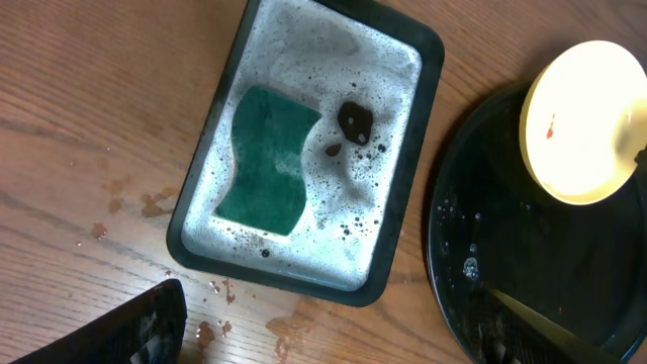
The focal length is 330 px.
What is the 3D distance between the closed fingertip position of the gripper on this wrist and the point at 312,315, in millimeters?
237

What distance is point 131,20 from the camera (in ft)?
0.91

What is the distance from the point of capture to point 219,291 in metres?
0.29

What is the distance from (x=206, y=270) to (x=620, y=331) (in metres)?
0.50

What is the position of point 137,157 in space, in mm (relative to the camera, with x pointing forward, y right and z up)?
(276, -159, 22)

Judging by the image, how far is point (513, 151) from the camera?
0.38 m

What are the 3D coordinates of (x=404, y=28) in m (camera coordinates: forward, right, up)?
(0.327, 0.079, 0.154)

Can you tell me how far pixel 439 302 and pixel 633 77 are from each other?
0.36 meters

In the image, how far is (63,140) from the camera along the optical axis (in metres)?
0.26

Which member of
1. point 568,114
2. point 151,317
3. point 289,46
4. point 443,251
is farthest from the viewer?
point 568,114

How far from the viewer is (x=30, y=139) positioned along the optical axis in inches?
10.06

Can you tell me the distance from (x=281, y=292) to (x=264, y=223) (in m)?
0.07

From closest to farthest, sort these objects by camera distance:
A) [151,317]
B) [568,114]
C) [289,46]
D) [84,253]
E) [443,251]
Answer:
[151,317], [84,253], [289,46], [443,251], [568,114]

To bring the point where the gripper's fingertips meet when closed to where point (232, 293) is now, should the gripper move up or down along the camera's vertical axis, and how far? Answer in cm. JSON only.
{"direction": "down", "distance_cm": 6.6}

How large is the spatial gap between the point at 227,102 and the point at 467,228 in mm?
276

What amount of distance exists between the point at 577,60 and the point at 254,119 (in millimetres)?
367

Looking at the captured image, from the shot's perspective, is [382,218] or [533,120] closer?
[382,218]

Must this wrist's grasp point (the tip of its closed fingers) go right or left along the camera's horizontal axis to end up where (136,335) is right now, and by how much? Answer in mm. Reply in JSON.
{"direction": "left", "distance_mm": 41}

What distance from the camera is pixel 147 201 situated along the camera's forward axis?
277 mm

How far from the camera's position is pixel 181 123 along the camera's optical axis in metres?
0.29

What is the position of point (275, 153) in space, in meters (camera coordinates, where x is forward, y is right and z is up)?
(0.277, -0.043, 0.025)

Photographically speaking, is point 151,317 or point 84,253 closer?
point 151,317

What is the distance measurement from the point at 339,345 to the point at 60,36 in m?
0.36

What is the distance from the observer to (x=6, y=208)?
250 mm

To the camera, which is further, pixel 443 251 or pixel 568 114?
pixel 568 114

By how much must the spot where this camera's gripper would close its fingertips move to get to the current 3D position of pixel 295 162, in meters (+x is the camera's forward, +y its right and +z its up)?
(0.192, -0.025, 0.052)

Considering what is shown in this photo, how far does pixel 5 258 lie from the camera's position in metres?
0.25
